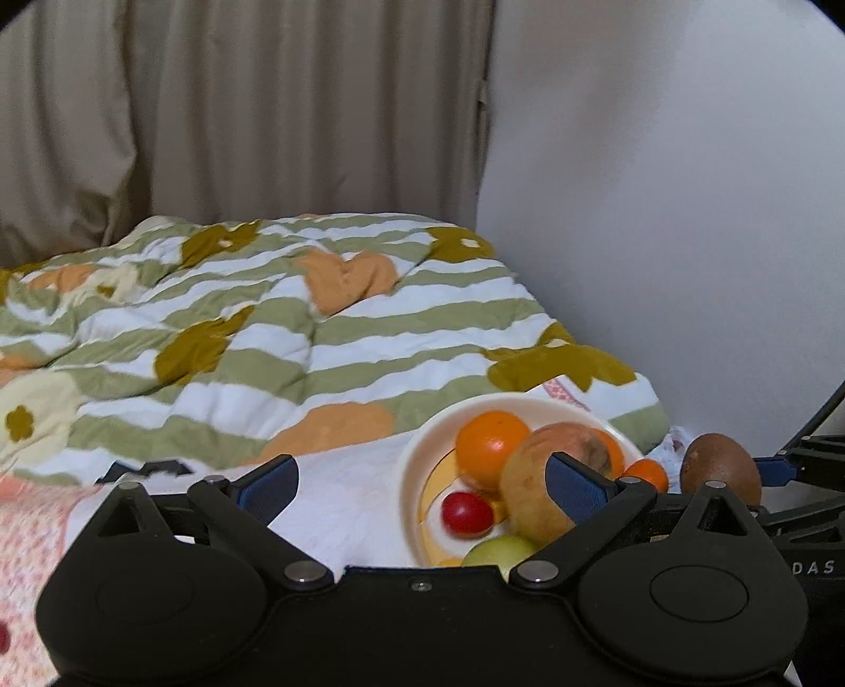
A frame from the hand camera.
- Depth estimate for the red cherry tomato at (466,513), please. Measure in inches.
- 9.1in
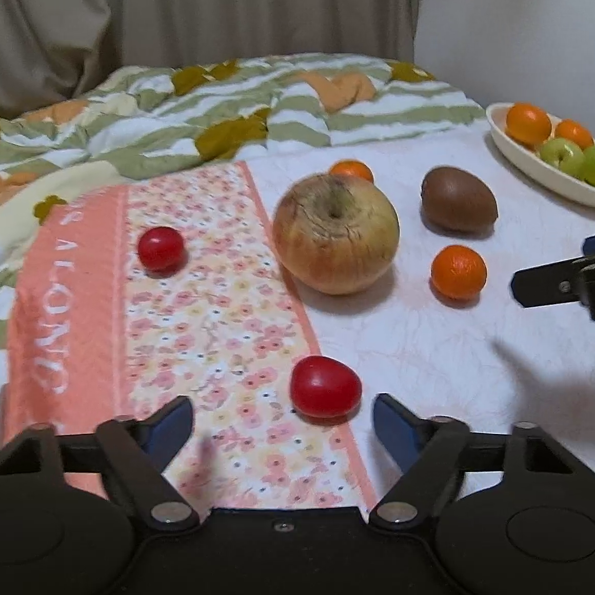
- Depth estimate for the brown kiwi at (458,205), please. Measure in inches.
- 9.6in
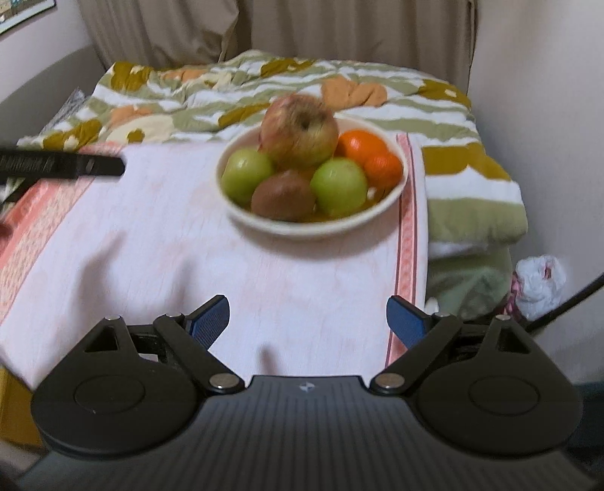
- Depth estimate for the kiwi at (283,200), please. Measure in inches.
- 8.4in
